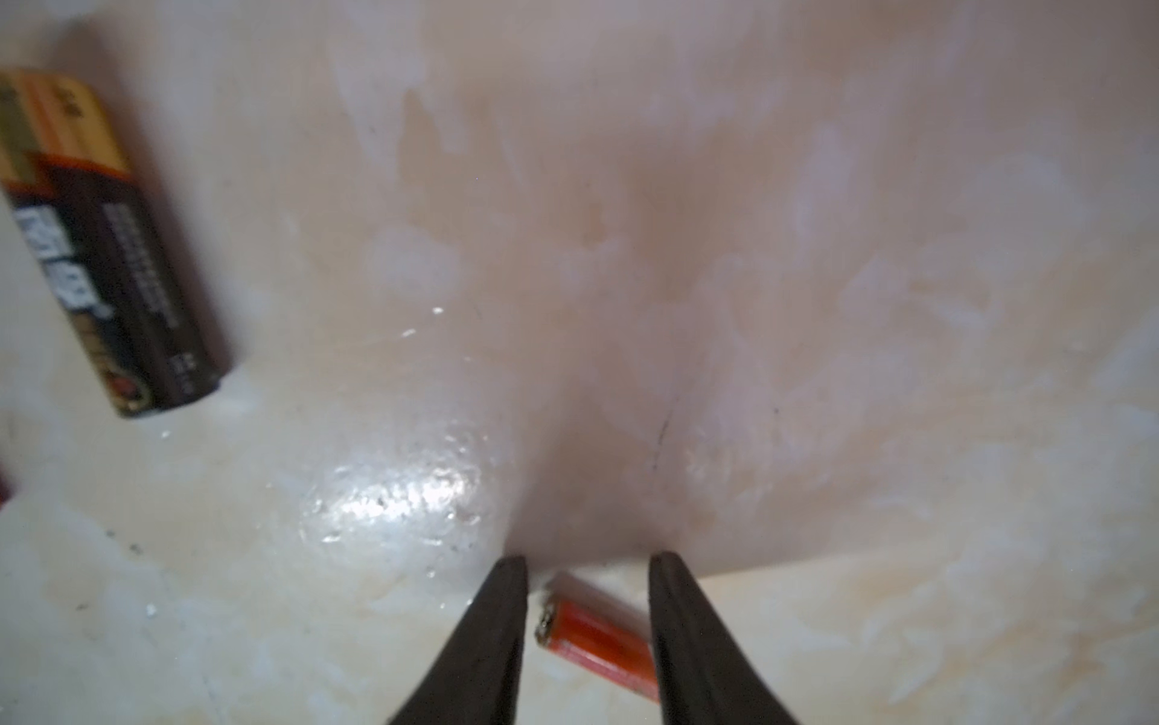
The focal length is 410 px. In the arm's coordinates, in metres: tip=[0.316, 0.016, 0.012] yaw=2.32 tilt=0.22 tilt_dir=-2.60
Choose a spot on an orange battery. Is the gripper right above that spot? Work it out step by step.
Orange battery: pixel (596, 641)
Spot straight below the gripper: (584, 577)
Offset right in the picture ≈ 0.003 m
Offset up in the picture ≈ -0.013 m
Picture right, in the arm's axes = (cos(yaw), sin(yaw)) = (cos(2.32), sin(2.32)) = (-0.681, 0.732)
Picture up, in the arm's axes = (-sin(yaw), cos(yaw)) = (-0.732, -0.681)
Move = offset right × picture right + offset up × picture up = 0.003 × (-0.681, 0.732) + (-0.013) × (-0.732, -0.681) = (0.007, 0.011) m
Goal = tip + move = (0.316, 0.016) + (0.007, 0.011) = (0.323, 0.027) m
Length of the move = √(0.007² + 0.011²) = 0.013 m
Lined up (within 0.02 m)? 0.013 < 0.02, so yes
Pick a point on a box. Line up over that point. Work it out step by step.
Box: pixel (106, 251)
Spot straight below the gripper: (584, 577)
Offset right in the picture ≈ -0.078 m
Offset up in the picture ≈ 0.071 m
Picture right, in the arm's axes = (cos(yaw), sin(yaw)) = (cos(2.32), sin(2.32)) = (-0.681, 0.732)
Picture up, in the arm's axes = (-sin(yaw), cos(yaw)) = (-0.732, -0.681)
Move = offset right × picture right + offset up × picture up = -0.078 × (-0.681, 0.732) + 0.071 × (-0.732, -0.681) = (0.001, -0.105) m
Goal = tip + move = (0.316, 0.016) + (0.001, -0.105) = (0.317, -0.089) m
Length of the move = √(0.001² + (-0.105)²) = 0.105 m
Already lined up (within 0.02 m)? 0.105 ≥ 0.02, so no
